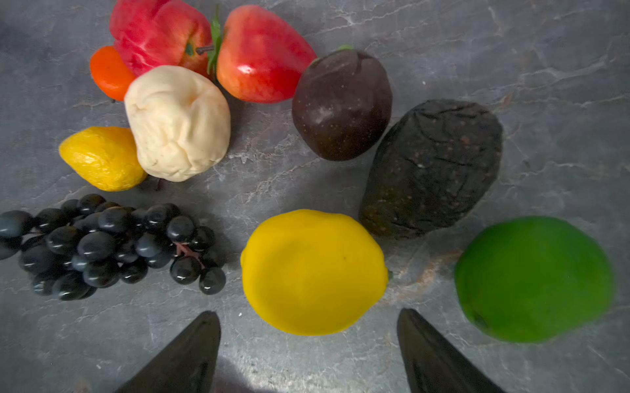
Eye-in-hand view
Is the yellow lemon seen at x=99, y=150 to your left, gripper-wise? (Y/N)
Y.
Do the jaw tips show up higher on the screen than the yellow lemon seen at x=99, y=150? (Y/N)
N.
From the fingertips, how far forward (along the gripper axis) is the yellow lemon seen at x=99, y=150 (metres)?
Around 0.10 m.
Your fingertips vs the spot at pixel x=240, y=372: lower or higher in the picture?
Higher.
